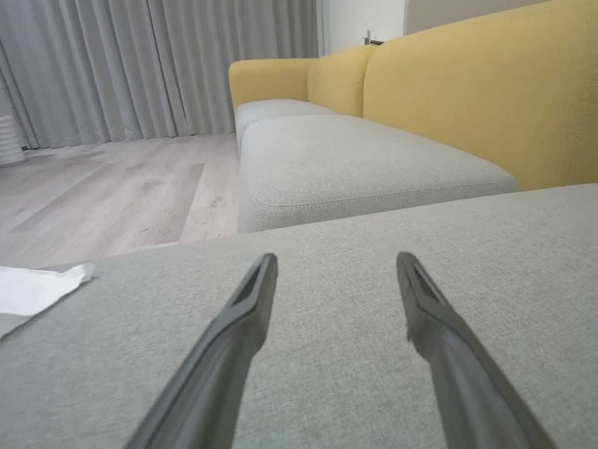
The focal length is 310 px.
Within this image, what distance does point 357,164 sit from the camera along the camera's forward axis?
1.940 ft

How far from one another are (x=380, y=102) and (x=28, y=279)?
1327 mm

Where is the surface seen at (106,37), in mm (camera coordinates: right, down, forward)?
(-1756, -1709, 2985)

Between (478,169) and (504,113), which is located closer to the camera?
(478,169)

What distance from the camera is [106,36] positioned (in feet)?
9.773

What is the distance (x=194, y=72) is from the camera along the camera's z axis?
322.1cm

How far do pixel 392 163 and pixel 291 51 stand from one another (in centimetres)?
321.6

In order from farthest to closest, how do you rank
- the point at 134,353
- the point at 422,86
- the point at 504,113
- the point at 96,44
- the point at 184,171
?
the point at 96,44 → the point at 184,171 → the point at 422,86 → the point at 504,113 → the point at 134,353

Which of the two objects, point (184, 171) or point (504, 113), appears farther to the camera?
point (184, 171)

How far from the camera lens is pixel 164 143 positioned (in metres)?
3.032

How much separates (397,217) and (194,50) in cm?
347.3

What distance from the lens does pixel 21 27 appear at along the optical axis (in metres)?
2.840

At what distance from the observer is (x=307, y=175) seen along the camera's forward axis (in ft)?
1.847

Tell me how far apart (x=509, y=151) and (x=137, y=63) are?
3.456 m

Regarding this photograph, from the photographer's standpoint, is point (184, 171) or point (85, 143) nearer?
point (184, 171)

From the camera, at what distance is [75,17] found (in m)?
2.892

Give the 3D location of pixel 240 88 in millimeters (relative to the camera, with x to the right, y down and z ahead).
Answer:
(-473, -1123, 2634)

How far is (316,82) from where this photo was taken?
7.485 ft

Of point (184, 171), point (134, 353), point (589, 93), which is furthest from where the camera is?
point (184, 171)

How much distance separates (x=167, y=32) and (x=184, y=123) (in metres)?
0.832

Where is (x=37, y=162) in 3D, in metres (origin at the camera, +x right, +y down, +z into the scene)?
(-2.065, -0.490, 2.606)

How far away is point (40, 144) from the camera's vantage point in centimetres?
320.1

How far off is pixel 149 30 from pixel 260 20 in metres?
1.034
